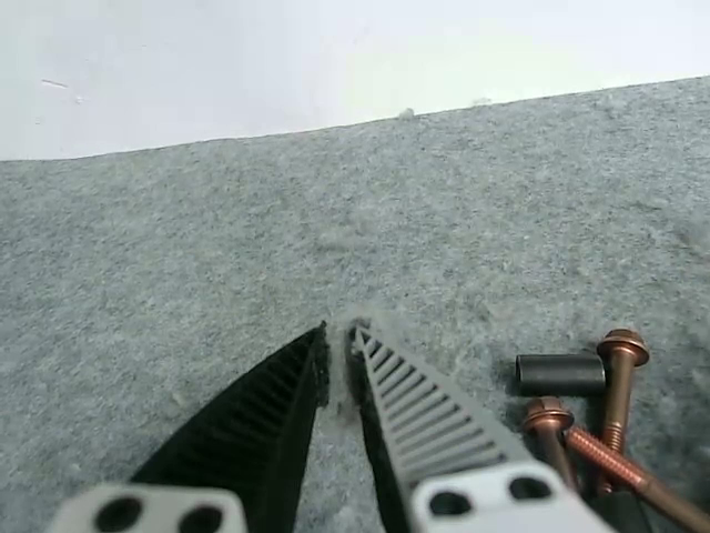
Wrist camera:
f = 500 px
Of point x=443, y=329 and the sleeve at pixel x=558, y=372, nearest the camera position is the sleeve at pixel x=558, y=372.
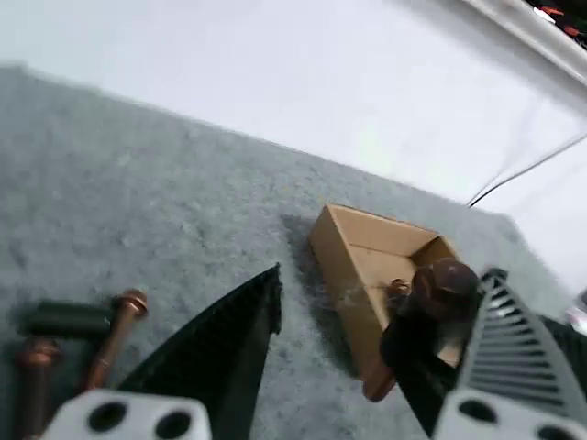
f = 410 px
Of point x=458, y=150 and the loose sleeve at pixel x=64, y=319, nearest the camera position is the loose sleeve at pixel x=64, y=319.
